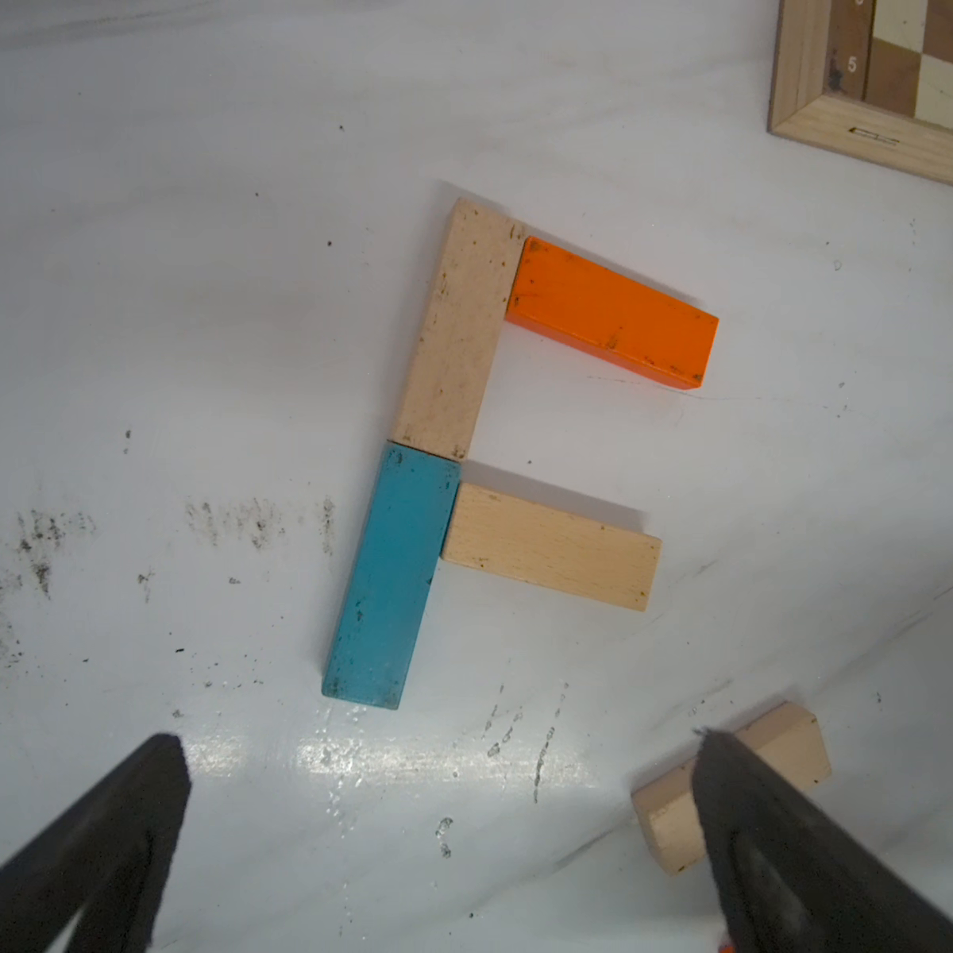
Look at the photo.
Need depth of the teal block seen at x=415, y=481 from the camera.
7.8 inches.
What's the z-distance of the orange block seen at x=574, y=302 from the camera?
8.2 inches.
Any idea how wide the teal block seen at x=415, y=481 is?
1.1 inches.
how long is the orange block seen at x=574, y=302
3.4 inches.
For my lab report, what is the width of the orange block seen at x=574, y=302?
1.3 inches.
